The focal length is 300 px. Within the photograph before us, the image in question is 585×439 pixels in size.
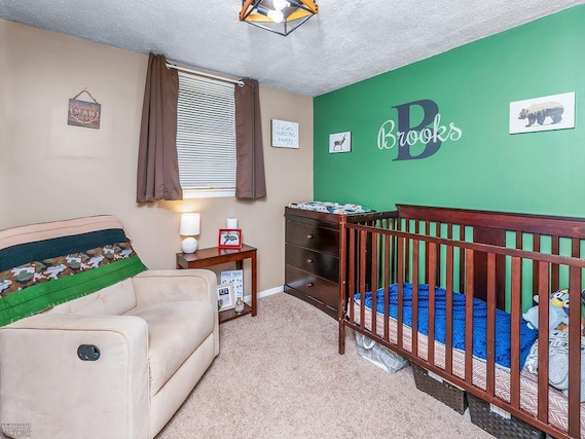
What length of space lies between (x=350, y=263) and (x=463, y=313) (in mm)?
776

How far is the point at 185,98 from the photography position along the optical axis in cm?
272

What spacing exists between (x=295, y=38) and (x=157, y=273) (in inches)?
74.8

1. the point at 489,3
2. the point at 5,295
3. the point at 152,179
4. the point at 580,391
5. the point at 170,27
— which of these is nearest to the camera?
the point at 580,391

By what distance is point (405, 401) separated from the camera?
1.71 m

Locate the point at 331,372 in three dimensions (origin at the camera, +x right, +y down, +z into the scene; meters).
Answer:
(0.26, 1.00, 1.98)

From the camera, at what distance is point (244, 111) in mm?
2994

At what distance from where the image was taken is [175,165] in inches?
102

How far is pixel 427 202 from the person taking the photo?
2517mm

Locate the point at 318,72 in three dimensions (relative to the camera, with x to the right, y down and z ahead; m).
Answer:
(0.24, -1.35, 2.79)

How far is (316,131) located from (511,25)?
6.67ft

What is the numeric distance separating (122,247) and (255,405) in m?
1.36

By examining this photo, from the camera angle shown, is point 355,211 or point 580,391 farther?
point 355,211

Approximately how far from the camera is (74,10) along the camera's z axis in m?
1.87

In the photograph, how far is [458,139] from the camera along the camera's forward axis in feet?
7.51

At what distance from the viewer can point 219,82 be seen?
2907 millimetres

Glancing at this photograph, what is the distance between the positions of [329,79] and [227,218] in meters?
1.70

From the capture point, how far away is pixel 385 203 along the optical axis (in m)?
2.87

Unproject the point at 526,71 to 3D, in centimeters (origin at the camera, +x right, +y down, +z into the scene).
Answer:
(151, -95, 192)

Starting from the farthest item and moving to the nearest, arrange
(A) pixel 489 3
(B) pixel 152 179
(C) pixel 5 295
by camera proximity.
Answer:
(B) pixel 152 179, (A) pixel 489 3, (C) pixel 5 295

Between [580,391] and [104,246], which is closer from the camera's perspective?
[580,391]

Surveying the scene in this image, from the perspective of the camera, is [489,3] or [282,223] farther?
[282,223]

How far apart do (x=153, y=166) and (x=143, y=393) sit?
171 cm
